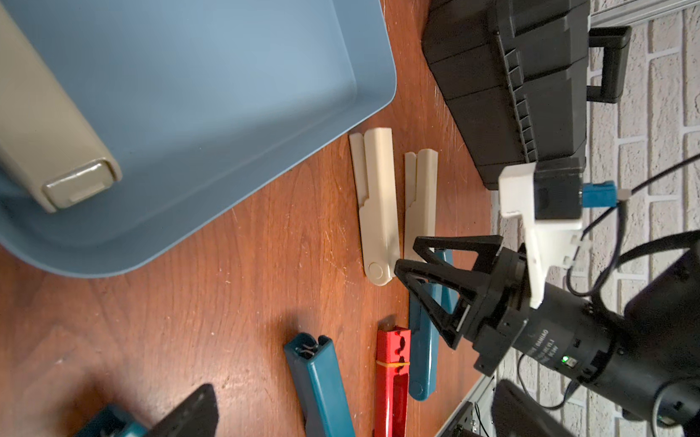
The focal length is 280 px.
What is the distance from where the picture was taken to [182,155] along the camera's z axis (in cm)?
16.5

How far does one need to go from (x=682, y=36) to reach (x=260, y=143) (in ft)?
2.753

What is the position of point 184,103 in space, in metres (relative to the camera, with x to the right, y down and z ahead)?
(-0.094, -0.061, 0.166)

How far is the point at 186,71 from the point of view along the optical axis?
0.550 feet

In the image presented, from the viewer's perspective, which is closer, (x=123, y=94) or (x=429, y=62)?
(x=123, y=94)

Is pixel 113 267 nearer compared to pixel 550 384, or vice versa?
pixel 113 267

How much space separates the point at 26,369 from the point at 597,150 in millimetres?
862

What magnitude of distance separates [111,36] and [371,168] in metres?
0.181

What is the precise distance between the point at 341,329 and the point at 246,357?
0.097 metres

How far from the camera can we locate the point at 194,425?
78mm

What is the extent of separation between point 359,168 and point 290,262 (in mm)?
108

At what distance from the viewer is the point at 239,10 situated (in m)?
0.192

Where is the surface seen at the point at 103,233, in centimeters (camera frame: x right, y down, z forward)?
(-11.6, 0.7, 13.7)

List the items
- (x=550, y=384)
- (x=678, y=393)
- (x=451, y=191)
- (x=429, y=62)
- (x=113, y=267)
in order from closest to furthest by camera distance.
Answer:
(x=113, y=267), (x=678, y=393), (x=429, y=62), (x=451, y=191), (x=550, y=384)

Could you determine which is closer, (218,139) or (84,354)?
(84,354)

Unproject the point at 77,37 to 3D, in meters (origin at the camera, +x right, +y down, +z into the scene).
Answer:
(-0.122, -0.076, 0.134)

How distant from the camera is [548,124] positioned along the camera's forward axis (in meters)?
0.437

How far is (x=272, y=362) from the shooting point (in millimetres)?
208

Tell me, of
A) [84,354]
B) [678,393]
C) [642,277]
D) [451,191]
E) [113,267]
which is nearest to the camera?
[113,267]

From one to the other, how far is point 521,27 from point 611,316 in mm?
309

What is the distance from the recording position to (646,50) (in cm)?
57.2

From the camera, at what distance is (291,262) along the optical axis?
0.225m

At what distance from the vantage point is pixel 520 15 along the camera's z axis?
0.325 m
